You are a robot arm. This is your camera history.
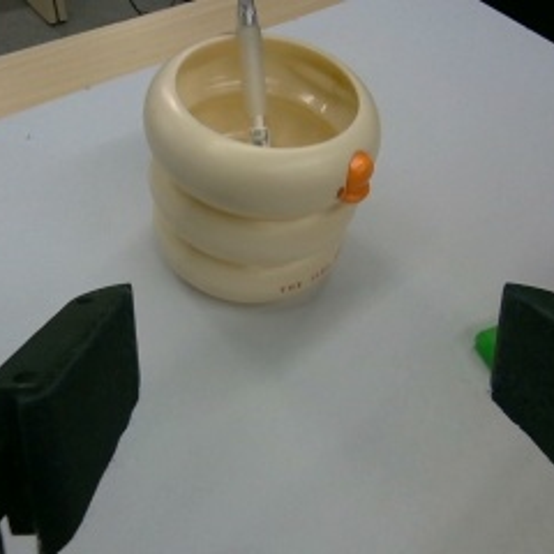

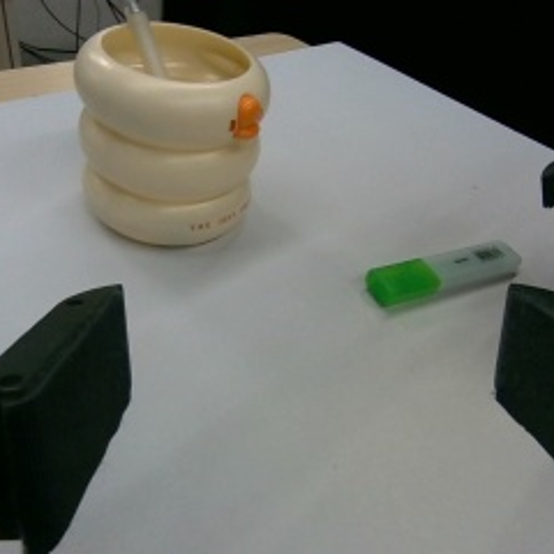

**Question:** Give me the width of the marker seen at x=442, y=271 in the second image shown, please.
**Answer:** A grasp on the marker seen at x=442, y=271 in the second image shown requires a jaw opening of about 2.5 centimetres.

